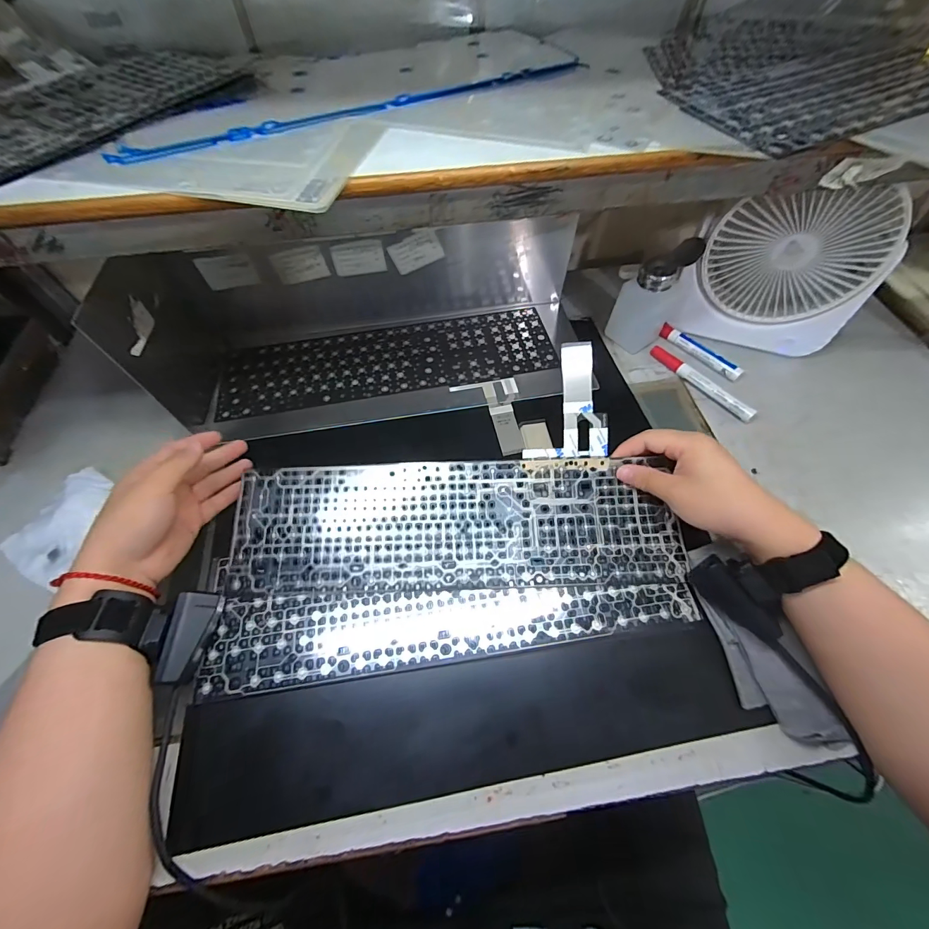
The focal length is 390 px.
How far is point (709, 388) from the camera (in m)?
0.467
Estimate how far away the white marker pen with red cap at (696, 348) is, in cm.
49.6
